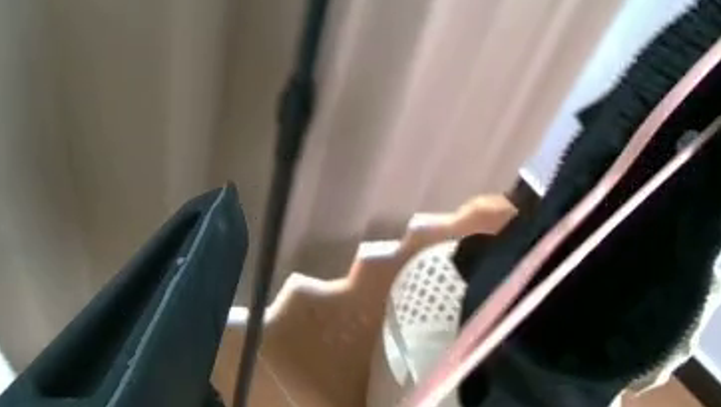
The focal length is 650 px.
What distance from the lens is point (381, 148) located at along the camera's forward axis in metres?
1.176

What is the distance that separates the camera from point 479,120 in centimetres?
132.5

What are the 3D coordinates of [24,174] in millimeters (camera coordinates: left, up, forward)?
(367, 32, 771)

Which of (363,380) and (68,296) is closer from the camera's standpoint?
(68,296)

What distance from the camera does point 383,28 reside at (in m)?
0.933

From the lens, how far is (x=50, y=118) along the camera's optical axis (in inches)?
31.02

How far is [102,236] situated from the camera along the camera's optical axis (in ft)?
3.210

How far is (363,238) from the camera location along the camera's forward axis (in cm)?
141.1

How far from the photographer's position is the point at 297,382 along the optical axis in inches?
51.39

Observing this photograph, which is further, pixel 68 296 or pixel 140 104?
pixel 68 296

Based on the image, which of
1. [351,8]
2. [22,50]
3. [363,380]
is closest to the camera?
[22,50]

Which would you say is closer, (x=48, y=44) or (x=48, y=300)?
(x=48, y=44)

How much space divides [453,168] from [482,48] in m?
0.348

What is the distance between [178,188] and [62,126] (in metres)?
0.181

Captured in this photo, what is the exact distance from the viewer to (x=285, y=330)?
1.382m

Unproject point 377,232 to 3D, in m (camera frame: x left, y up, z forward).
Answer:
(-0.044, -0.061, 1.423)

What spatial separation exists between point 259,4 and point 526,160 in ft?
3.310

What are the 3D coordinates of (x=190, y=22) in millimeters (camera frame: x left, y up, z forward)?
(179, 195, 734)

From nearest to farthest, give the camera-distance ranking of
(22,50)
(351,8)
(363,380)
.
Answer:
(22,50)
(351,8)
(363,380)

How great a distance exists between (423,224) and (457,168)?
0.180m

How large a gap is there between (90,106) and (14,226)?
16.1cm

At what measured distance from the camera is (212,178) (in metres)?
1.065

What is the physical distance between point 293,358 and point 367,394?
0.182 m
